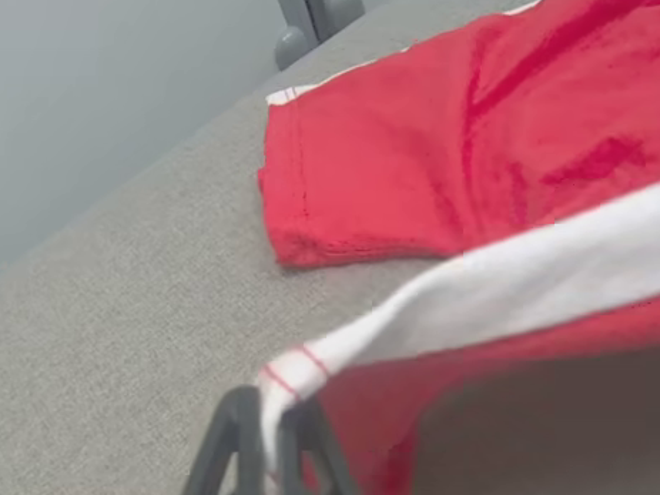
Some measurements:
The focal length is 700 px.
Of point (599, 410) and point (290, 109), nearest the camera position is point (599, 410).
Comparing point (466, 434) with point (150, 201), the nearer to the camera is point (466, 434).
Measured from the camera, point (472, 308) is 117 mm away.
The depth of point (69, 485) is 264 mm.
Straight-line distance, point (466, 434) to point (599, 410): 42 mm.
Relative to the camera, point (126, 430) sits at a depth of 274 mm.
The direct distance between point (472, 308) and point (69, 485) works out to 211 mm.
